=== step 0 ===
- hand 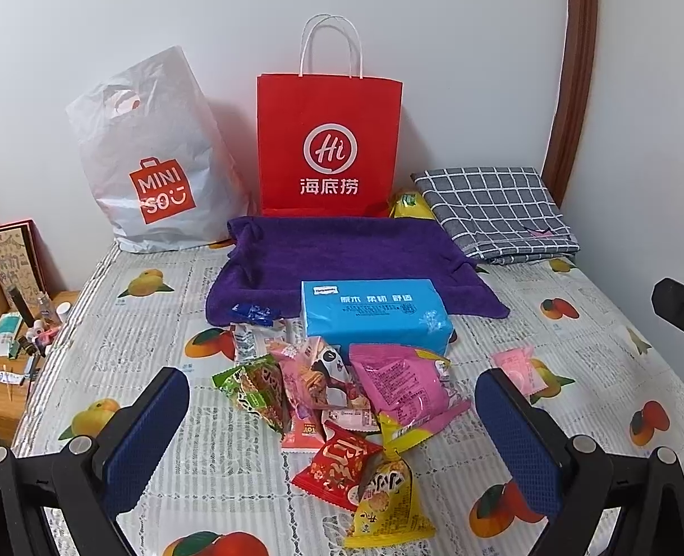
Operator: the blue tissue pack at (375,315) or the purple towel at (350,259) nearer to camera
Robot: blue tissue pack
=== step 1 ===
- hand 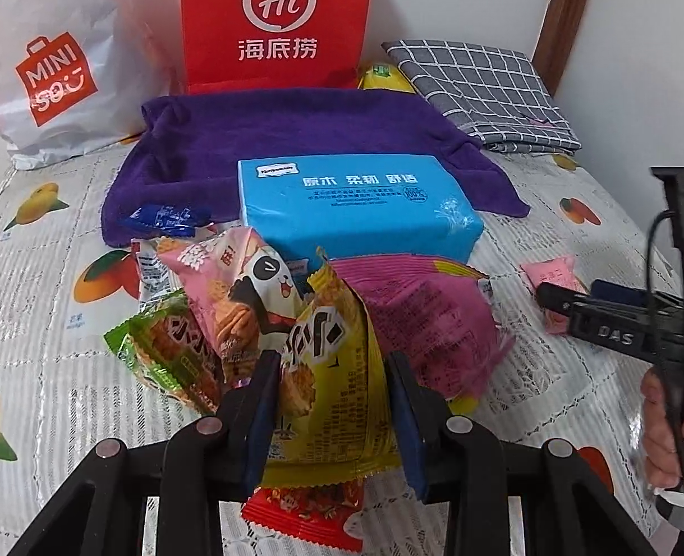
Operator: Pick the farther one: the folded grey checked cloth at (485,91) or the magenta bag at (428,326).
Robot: folded grey checked cloth
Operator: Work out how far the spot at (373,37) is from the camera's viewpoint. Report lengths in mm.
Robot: 455
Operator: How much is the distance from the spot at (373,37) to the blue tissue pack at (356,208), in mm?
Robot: 432
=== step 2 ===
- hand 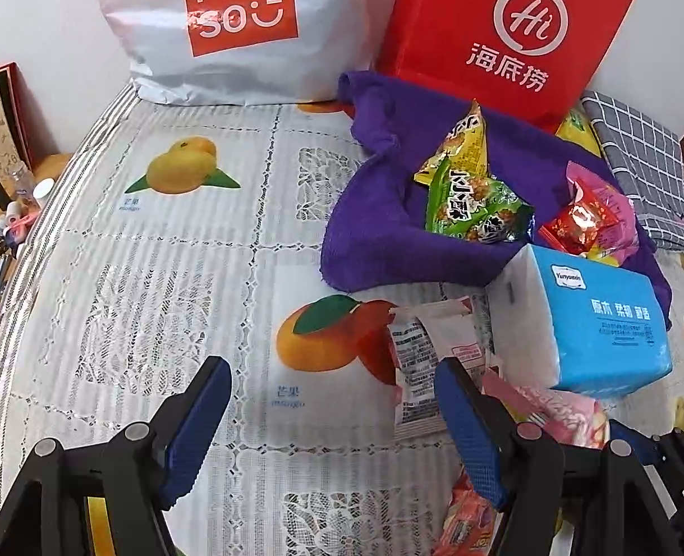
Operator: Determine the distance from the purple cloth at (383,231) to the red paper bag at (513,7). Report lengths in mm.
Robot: 266
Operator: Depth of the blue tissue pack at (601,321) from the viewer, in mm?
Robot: 162
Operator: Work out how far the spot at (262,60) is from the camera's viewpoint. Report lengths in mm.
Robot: 242
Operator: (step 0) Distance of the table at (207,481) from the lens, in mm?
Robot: 236
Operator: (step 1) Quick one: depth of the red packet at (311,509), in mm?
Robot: 124
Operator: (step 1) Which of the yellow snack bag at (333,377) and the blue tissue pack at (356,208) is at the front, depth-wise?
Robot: yellow snack bag
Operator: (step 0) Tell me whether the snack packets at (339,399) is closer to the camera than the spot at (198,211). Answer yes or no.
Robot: yes
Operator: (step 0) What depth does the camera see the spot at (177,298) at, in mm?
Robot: 429
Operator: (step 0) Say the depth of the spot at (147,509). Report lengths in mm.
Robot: 201
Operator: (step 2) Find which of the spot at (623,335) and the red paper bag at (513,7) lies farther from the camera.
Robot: red paper bag at (513,7)
